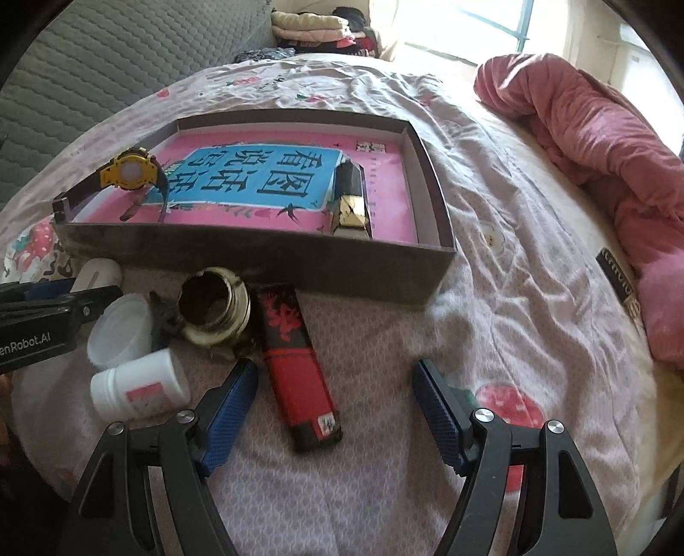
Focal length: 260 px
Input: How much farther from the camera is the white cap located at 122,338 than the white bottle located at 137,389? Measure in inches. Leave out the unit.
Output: 0.9
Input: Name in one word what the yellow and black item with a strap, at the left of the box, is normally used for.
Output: Timekeeping
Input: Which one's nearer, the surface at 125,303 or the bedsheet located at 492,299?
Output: surface at 125,303
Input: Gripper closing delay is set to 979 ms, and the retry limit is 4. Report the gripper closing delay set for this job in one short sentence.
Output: The gripper closing delay is 979 ms.
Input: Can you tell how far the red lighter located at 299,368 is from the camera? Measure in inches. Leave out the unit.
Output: 4.4
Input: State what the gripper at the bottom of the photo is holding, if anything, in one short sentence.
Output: The gripper isn't holding anything.
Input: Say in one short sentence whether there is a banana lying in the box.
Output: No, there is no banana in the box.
